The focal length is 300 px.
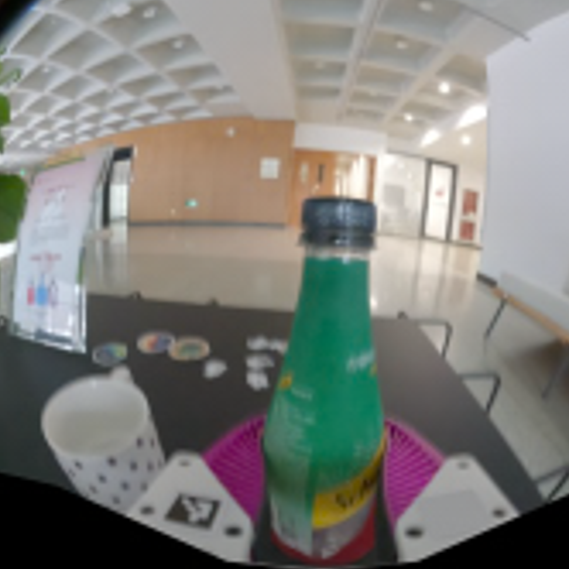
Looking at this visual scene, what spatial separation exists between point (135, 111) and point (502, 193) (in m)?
7.135

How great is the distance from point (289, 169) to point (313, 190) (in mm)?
715

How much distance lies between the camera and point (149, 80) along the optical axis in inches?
161.63

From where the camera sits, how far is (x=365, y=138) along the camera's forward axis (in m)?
6.186

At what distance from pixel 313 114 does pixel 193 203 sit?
3.398 meters

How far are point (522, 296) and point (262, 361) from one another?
1.426 meters

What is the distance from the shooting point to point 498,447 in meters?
0.221

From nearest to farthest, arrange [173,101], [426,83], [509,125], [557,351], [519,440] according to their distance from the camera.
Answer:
[519,440]
[557,351]
[509,125]
[426,83]
[173,101]

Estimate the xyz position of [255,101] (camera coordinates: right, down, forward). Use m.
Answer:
(-0.695, -3.676, 5.191)

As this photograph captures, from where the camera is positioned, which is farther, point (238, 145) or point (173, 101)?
point (238, 145)

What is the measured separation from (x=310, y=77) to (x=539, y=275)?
4755 mm

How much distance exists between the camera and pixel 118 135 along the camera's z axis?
642.8cm

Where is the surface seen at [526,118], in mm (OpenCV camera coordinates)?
(2226, -1683, 1792)

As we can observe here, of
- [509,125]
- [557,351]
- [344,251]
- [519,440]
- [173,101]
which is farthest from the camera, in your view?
[173,101]

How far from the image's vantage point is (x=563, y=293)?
4.263ft

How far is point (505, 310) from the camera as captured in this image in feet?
6.711

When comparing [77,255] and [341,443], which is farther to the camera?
[77,255]

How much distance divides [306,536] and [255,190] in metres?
6.747

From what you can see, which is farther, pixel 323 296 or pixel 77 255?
pixel 77 255

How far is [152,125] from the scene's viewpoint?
20.832ft

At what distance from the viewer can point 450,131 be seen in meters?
4.964

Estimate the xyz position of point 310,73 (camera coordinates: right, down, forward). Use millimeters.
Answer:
(317, -3756, 4336)

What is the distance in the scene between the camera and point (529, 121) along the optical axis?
1.751 metres
